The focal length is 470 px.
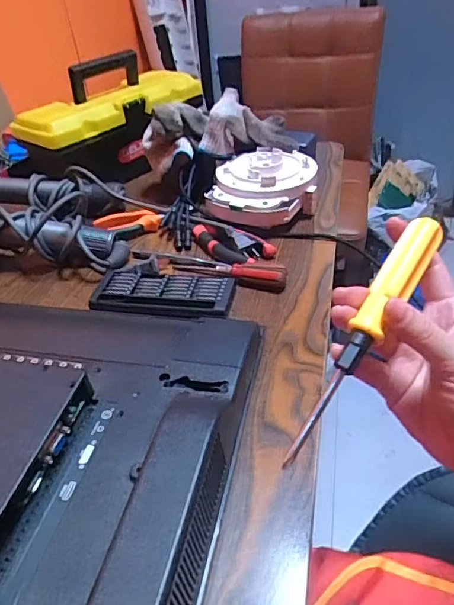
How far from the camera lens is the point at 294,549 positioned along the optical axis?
0.321 m

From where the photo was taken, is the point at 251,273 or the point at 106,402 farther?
the point at 251,273

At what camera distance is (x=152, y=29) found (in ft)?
4.821

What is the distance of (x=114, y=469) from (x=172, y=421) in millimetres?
51

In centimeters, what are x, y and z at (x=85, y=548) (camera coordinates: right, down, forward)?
(-8.5, 14.7, 28.4)

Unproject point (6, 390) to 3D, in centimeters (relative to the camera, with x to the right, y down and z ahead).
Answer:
(-16.6, 6.6, 35.8)

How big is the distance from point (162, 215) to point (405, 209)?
1.190 m

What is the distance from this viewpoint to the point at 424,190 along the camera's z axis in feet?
5.439

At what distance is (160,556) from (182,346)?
0.191 metres

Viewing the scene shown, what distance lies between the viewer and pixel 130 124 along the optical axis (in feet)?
2.393

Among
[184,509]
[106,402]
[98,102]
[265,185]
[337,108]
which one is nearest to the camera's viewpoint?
[184,509]

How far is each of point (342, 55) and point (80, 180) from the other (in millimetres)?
881

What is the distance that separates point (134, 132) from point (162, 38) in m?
0.952

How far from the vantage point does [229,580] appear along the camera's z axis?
0.307m

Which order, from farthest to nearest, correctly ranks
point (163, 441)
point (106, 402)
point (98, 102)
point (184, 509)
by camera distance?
point (98, 102) → point (106, 402) → point (163, 441) → point (184, 509)

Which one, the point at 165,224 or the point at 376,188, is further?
the point at 376,188

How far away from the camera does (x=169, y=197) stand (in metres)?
0.775

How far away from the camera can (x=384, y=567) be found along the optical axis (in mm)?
489

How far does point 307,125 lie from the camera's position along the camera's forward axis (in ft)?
4.633

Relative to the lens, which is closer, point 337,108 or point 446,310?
point 446,310

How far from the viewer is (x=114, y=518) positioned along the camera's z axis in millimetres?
296

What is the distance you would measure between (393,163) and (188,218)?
1262 millimetres

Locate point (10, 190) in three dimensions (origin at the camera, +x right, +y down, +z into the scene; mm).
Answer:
(-304, -157, 667)
